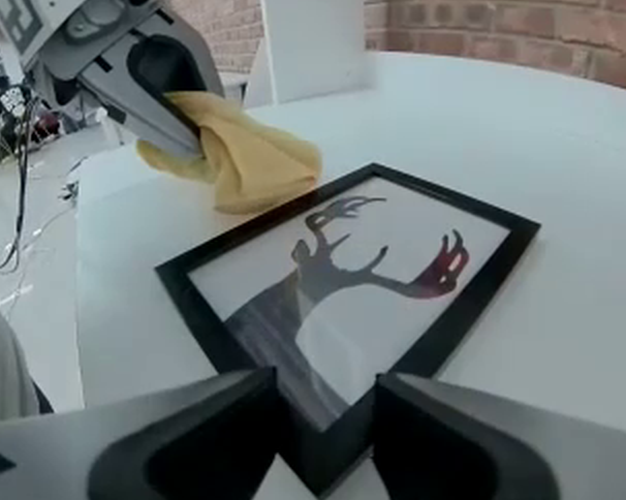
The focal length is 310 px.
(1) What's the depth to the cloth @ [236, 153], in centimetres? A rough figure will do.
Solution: about 21 cm
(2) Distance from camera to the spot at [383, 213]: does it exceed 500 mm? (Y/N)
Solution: N
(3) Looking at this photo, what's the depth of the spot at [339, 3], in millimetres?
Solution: about 518 mm
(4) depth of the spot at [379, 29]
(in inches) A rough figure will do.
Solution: about 25 in
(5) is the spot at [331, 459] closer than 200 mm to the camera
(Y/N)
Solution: Y
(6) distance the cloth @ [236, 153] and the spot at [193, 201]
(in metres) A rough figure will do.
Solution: about 0.09 m
